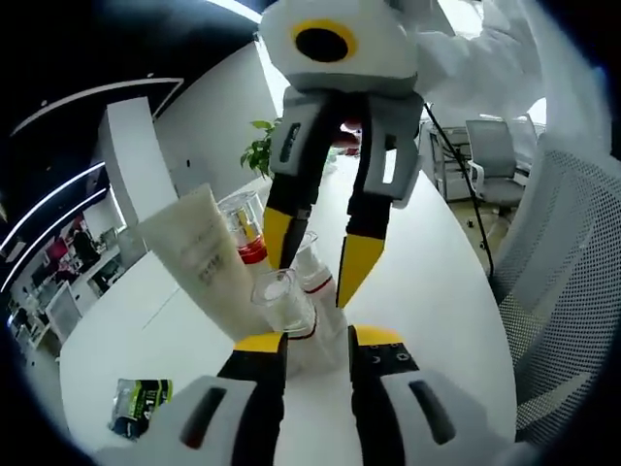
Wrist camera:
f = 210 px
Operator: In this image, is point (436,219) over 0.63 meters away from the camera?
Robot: No
